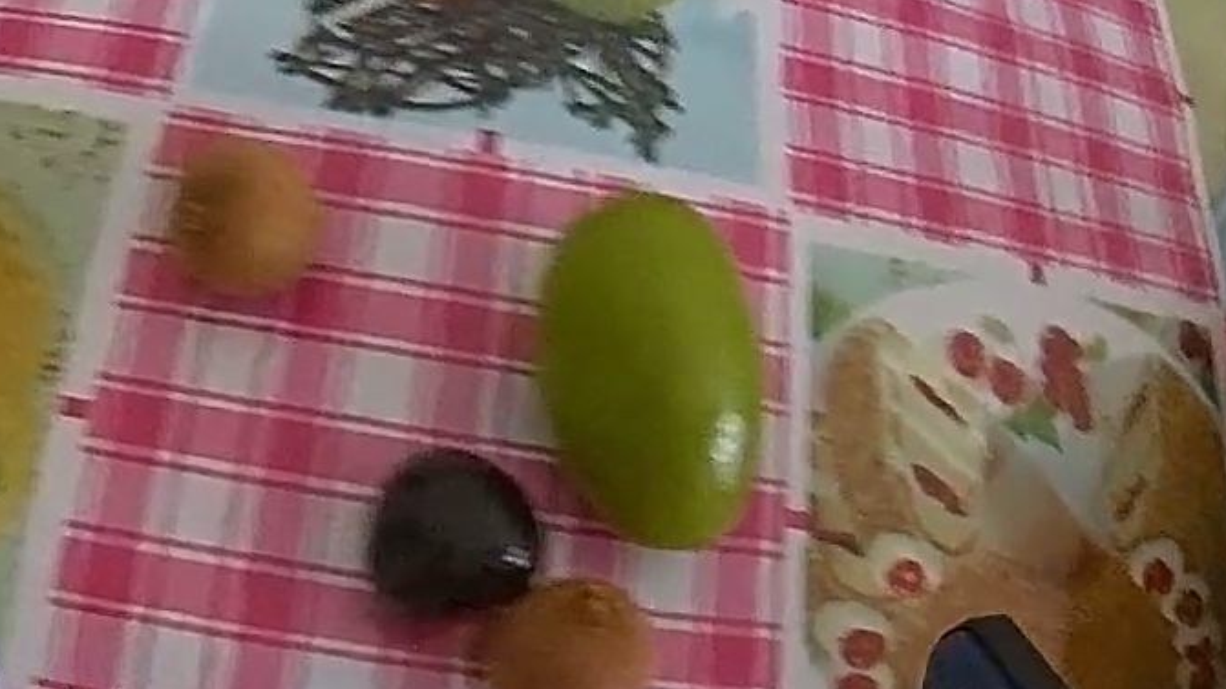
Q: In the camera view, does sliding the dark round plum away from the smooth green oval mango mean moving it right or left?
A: Left.
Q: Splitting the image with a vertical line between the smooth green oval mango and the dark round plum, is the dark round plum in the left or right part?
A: Left.
